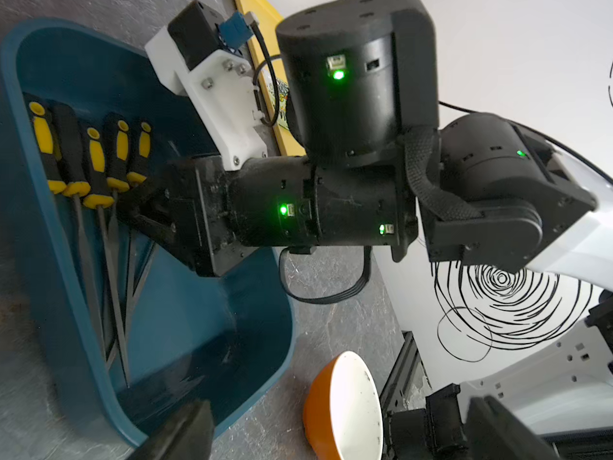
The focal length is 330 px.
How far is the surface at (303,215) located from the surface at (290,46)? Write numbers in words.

nine centimetres

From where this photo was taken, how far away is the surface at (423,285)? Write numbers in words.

seventy-five centimetres

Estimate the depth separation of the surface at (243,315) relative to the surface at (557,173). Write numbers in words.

fifteen centimetres

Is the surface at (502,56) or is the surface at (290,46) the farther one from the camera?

the surface at (502,56)

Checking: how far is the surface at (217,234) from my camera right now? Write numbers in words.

twenty centimetres

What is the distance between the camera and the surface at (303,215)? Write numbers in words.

nineteen centimetres

